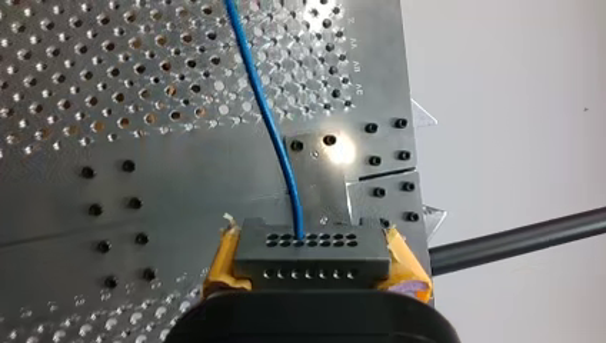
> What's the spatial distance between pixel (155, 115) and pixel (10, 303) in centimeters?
Around 18.6 cm.
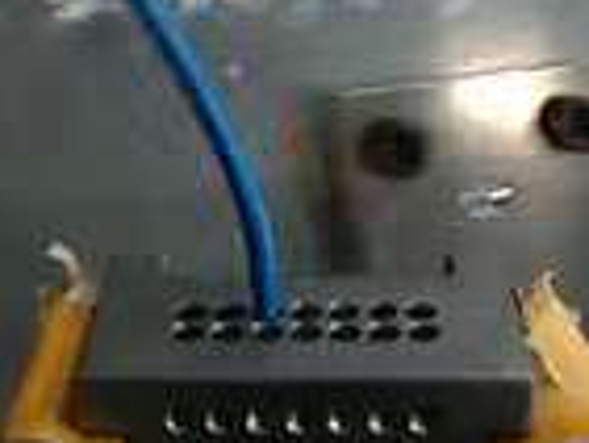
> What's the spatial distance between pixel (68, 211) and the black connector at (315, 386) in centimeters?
Around 10.0 cm.
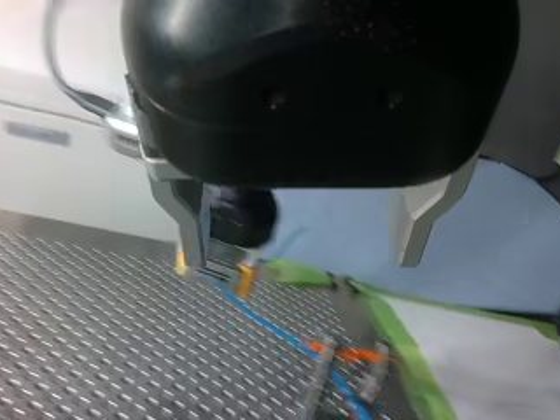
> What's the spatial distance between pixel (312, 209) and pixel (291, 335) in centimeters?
Around 32.6 cm.
